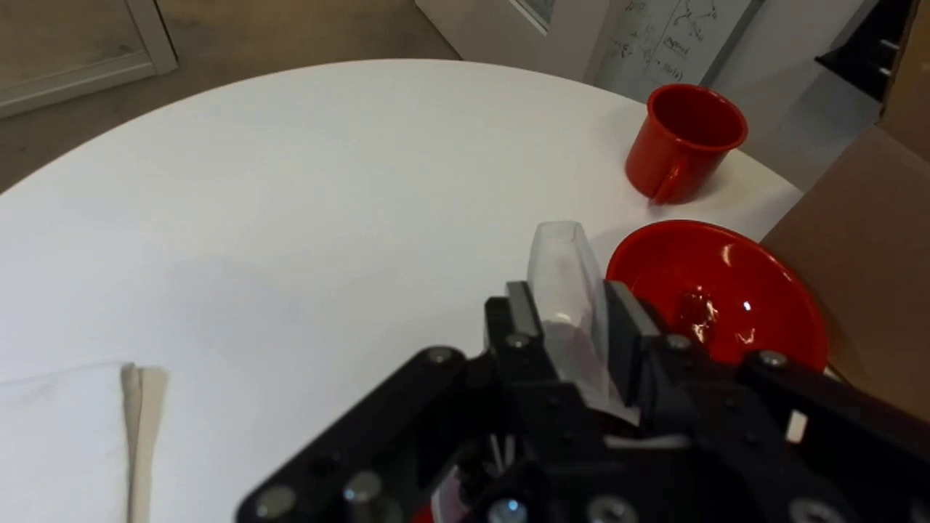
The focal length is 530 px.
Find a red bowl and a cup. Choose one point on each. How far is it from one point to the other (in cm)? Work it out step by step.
Red bowl: pixel (728, 296), depth: about 43.2 cm
Cup: pixel (666, 149), depth: about 46.7 cm
Difference across the image: about 13.2 cm
Depth difference = 46.7 - 43.2 = 3.5 cm
Straight-line distance = sqrt(difference across the image^2 + depth difference^2) = sqrt(13.2^2 + 3.5^2) = 13.7 cm
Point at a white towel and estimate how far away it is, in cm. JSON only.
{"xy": [66, 449], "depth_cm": 34.7}
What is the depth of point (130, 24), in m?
1.567
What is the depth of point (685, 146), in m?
0.447
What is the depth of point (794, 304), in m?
0.406
